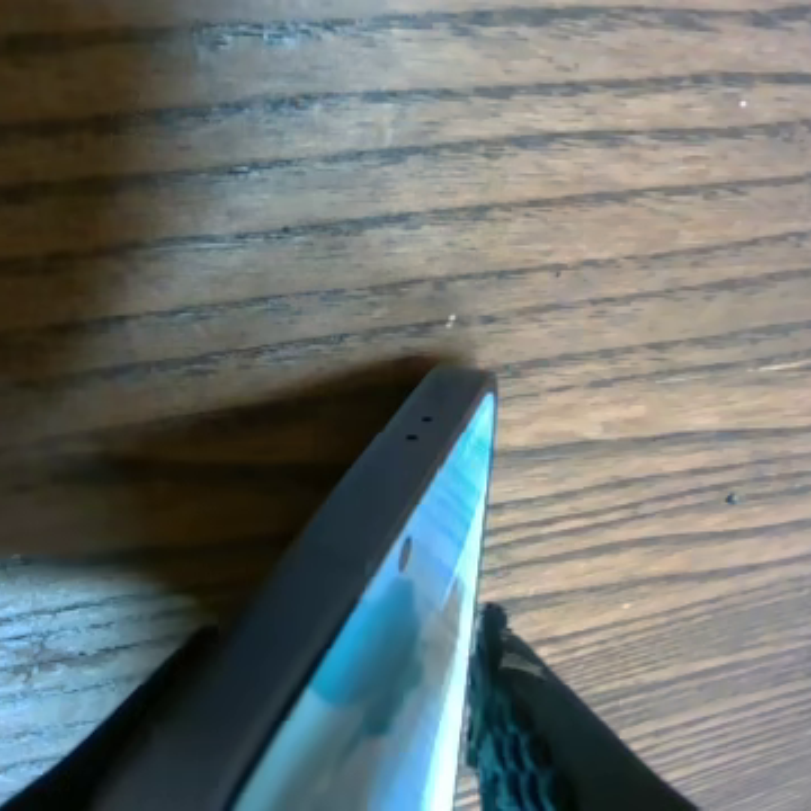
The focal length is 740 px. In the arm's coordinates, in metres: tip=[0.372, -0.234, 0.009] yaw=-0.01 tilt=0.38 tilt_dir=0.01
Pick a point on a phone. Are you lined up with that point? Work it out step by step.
Phone: at (402, 573)
Where the gripper would land: (362, 665)
Gap right in the image ≈ 0.000 m
Gap up in the image ≈ 0.025 m
Image right, in the arm's axes = (cos(yaw), sin(yaw)) = (cos(-0.01), sin(-0.01)) = (1.000, -0.010)
Image up, in the arm's axes = (-sin(yaw), cos(yaw)) = (0.010, 1.000)
Move = gap right × image right + gap up × image up = 0.000 × (1.000, -0.010) + 0.025 × (0.010, 1.000) = (0.000, 0.025) m
New position = tip + move = (0.372, -0.234) + (0.000, 0.025) = (0.372, -0.209) m
Length of the move = √(0.000² + 0.025²) = 0.025 m
Lined up (within 0.02 m)? 0.025 ≥ 0.02, so no
